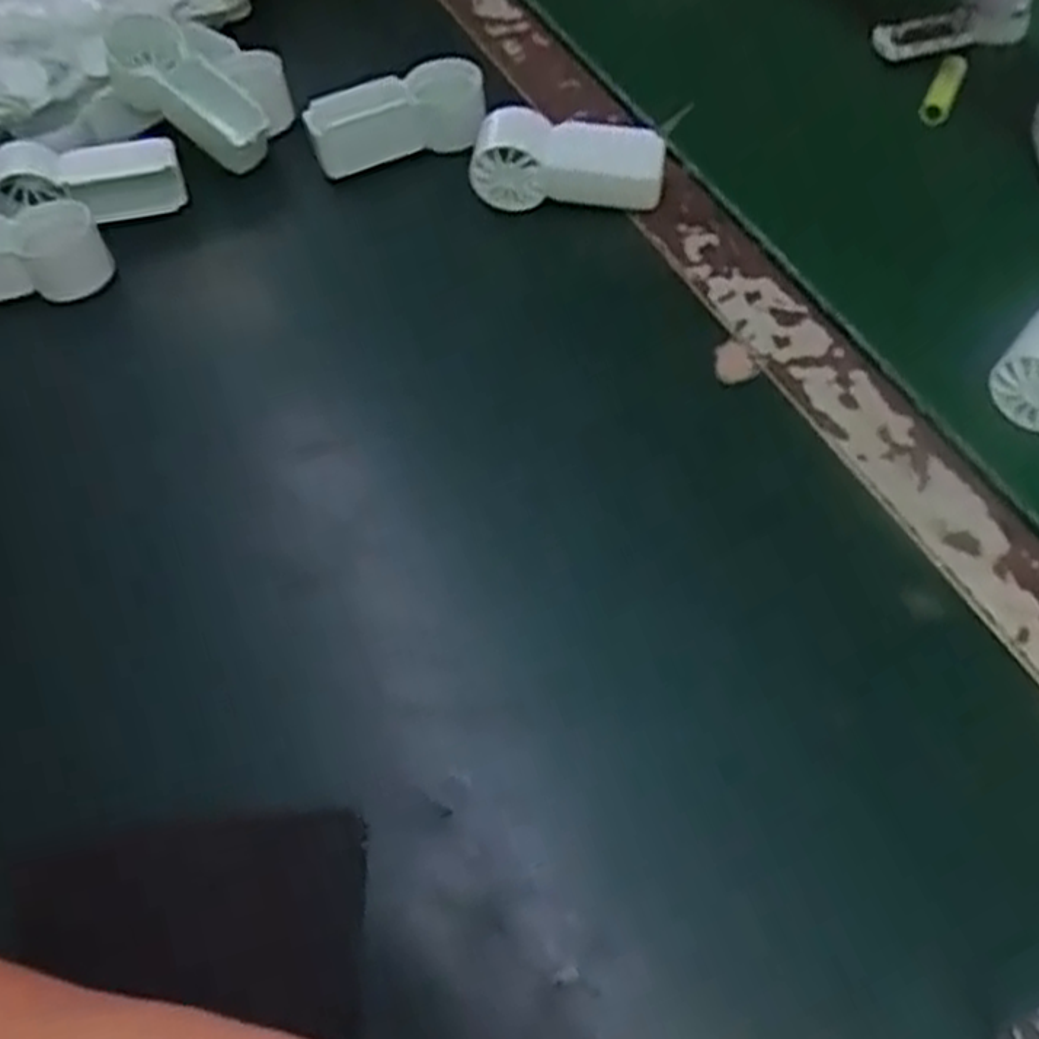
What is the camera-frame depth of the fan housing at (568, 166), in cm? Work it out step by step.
Opposite edges: (470, 159), (664, 159)
True size parallel to the image plane ~ 10.0 cm
Size in the image = 664 - 470 = 194 px
Focal length ~ 1100 px
Distance = focal length * true size / size in the image = 1100 * 10.0 / 194 = 56.7 cm
